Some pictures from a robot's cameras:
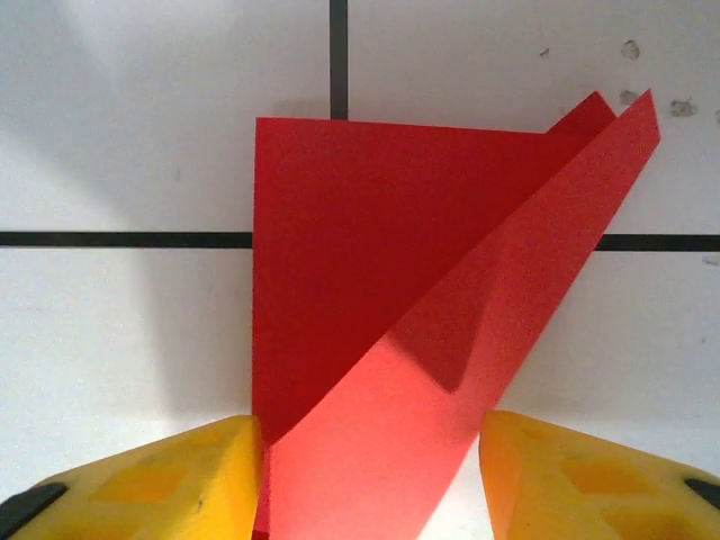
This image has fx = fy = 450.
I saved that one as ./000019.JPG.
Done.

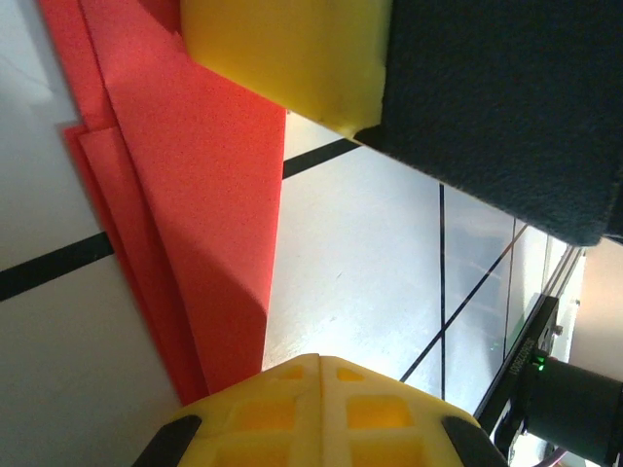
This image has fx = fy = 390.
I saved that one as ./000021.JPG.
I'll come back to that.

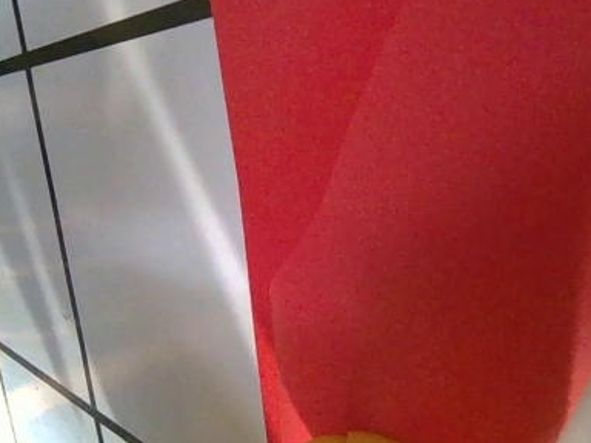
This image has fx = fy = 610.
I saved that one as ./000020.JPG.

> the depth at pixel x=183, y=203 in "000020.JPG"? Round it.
About 5 inches.
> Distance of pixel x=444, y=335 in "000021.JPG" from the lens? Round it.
I'd estimate 7 inches.
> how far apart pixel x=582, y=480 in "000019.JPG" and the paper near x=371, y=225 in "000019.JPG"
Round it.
Looks like 2 inches.
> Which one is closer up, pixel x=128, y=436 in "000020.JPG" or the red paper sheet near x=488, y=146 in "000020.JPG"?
Going with the red paper sheet near x=488, y=146 in "000020.JPG".
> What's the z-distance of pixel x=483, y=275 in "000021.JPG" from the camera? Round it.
It's roughly 8 inches from the lens.
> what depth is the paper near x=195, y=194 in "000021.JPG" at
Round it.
3 inches or so.
